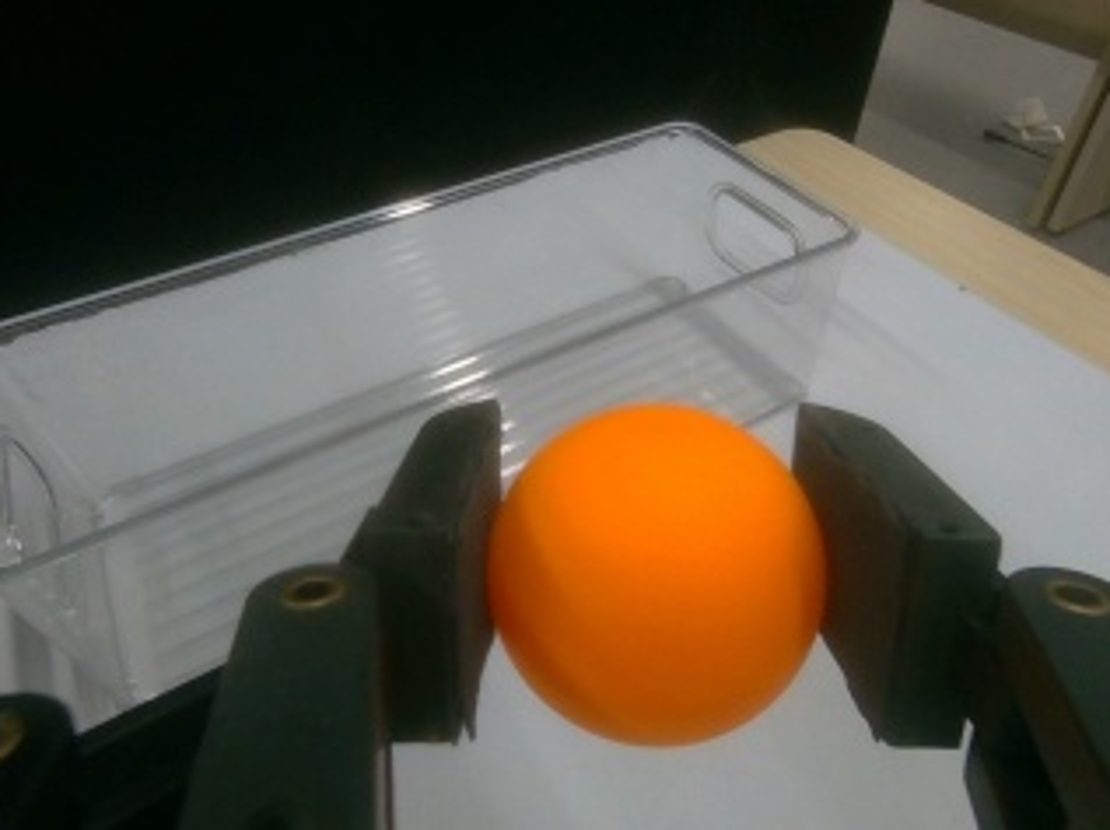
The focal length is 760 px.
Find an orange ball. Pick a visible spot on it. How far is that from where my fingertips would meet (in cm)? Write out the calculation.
Where the fingertips would meet: pixel (636, 453), depth ~ 11.2 cm
Orange ball: pixel (656, 551), depth ~ 7.5 cm
Ahead = object depth - fingertip depth = 7.5 - 11.2 = -3.7 cm
Right of the fingertips ~ -0.1 cm
Down from the fingertips ~ 0.7 cm
Straight-line distance = sqrt(ahead**2 + right**2 + down**2) = sqrt((-3.7)**2 + (-0.1)**2 + 0.7**2) = 3.8 cm
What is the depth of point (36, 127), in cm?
83.8
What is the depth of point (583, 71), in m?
1.18
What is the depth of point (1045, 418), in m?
0.28
